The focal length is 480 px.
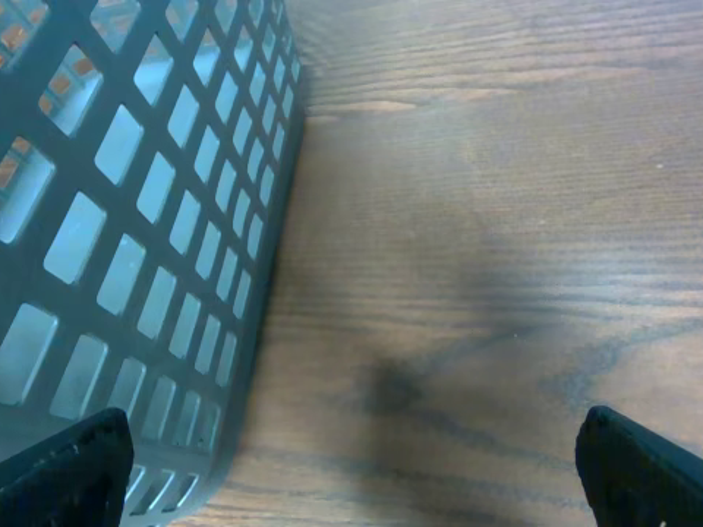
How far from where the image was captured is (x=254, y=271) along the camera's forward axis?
26.1cm

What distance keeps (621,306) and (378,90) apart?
0.768 feet

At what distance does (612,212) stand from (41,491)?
290mm

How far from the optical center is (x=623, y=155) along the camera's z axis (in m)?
0.290

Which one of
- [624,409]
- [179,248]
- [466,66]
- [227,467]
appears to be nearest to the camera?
[179,248]

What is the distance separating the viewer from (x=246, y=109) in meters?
0.243

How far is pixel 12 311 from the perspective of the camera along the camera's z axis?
111 millimetres

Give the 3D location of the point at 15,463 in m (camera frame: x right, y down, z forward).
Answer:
(-0.050, 0.030, 0.070)

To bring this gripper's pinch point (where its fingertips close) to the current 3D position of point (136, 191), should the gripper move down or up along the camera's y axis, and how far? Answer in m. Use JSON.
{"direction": "up", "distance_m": 0.058}

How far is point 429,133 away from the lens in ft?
1.101

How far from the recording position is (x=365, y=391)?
0.257 m

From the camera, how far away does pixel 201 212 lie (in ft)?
0.653

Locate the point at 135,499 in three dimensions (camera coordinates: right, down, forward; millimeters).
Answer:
(-76, 83, 165)

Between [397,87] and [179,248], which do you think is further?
[397,87]

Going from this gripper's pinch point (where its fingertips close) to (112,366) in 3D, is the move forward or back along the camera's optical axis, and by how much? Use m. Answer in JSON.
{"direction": "forward", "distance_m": 0.051}

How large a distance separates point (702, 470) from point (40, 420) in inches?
5.49

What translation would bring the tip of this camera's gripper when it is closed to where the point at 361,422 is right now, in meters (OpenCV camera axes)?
(0.006, 0.050, 0.155)

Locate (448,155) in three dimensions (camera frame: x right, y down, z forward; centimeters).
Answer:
(6.6, -7.3, 32.2)

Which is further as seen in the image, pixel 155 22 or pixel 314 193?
pixel 314 193

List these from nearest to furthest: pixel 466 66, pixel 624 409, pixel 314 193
pixel 624 409 < pixel 314 193 < pixel 466 66

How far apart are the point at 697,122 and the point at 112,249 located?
33.1cm

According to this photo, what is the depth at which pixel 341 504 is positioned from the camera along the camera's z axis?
233 millimetres

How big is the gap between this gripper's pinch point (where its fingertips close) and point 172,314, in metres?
0.107

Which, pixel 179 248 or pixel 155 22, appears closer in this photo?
pixel 155 22

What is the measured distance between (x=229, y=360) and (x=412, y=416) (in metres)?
0.097

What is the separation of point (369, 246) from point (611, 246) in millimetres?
139

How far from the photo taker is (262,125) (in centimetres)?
26.4
